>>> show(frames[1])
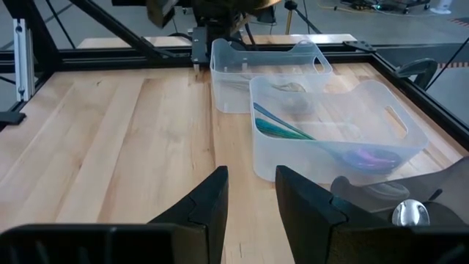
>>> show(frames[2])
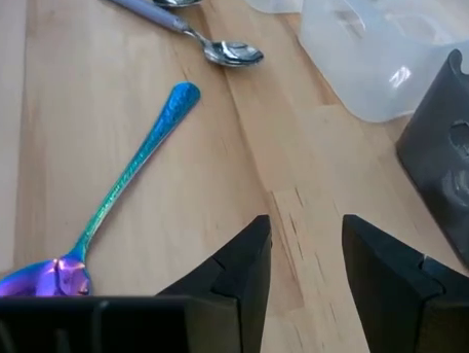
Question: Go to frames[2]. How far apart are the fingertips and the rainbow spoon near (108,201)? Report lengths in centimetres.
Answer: The fingertips are 13.7cm from the rainbow spoon near (108,201).

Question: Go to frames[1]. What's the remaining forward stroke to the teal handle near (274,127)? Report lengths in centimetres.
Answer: 26.2cm along the approach axis.

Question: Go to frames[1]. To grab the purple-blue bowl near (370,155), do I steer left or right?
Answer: For the purple-blue bowl near (370,155), it's right.

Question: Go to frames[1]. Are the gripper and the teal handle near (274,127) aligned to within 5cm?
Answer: No

